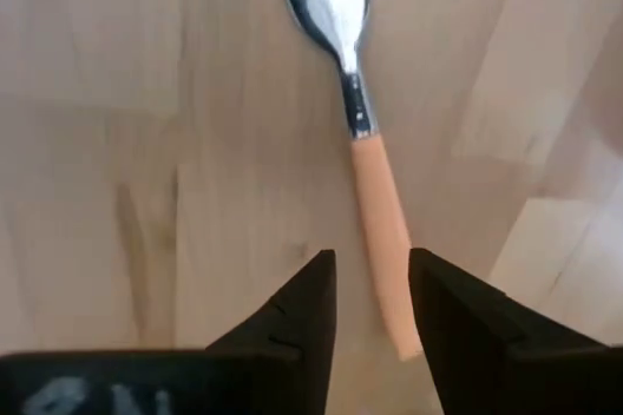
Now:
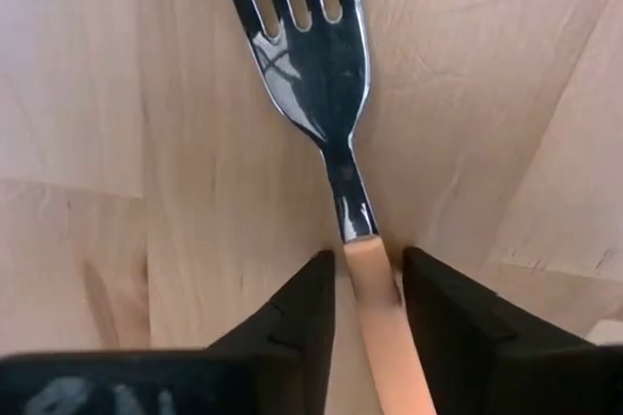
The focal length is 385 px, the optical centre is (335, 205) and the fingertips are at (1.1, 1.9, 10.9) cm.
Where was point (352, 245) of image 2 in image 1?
[358, 143]
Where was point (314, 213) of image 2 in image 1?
[324, 126]
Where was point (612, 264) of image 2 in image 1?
[535, 149]
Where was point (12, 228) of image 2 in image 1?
[50, 154]
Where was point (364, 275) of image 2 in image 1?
[367, 172]
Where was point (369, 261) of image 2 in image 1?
[372, 158]
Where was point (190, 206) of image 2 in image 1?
[220, 121]
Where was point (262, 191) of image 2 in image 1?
[281, 106]
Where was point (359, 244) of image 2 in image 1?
[364, 142]
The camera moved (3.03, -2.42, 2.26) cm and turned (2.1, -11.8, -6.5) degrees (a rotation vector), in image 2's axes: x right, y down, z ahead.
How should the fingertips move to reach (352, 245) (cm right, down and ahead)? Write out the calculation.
In image 1: (358, 143)
Lens distortion: small
Without the rotation = (358, 143) rotated by (-2.1, 11.8, 6.5) degrees = (446, 163)
Shift in x = 446 - 352 = 94 px
Pixels from centre = 446 - 335 = 111 px
Depth = (focal length * move right - pixels from centre * move ahead) / shift = (385 * 3.03 - 111 * 2.26) / 94 = (1166.55 - 250.86) / 94 = 915.69 / 94 = 9.7 cm
Right of the camera = (x - centre x) * depth / focal length = (352 - 335) * 9.7 / 385 = 0.4 cm
Down from the camera = (y - centre y) * depth / focal length = (245 - 205) * 9.7 / 385 = 1.0 cm
Offset = (right, down, depth) - fingertips = (0.4, 1.0, 9.7) - (1.1, 1.9, 10.9) = (-0.7, -0.9, -1.2) cm
Is that point where the fingertips would close? maybe
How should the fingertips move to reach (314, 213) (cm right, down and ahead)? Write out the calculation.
In image 1: (324, 126)
Lens distortion: small
Without the rotation = (324, 126) rotated by (-2.1, 11.8, 6.5) degrees = (412, 143)
Shift in x = 412 - 314 = 98 px
Pixels from centre = 412 - 335 = 77 px
Depth = (focal length * move right - pixels from centre * move ahead) / shift = (385 * 3.03 - 77 * 2.26) / 98 = (1166.55 - 174.02) / 98 = 992.53 / 98 = 10.1 cm
Right of the camera = (x - centre x) * depth / focal length = (314 - 335) * 10.1 / 385 = -0.6 cm
Down from the camera = (y - centre y) * depth / focal length = (213 - 205) * 10.1 / 385 = 0.2 cm
Offset = (right, down, depth) - fingertips = (-0.6, 0.2, 10.1) - (1.1, 1.9, 10.9) = (-1.7, -1.7, -0.8) cm
Is that point where the fingertips would close? maybe
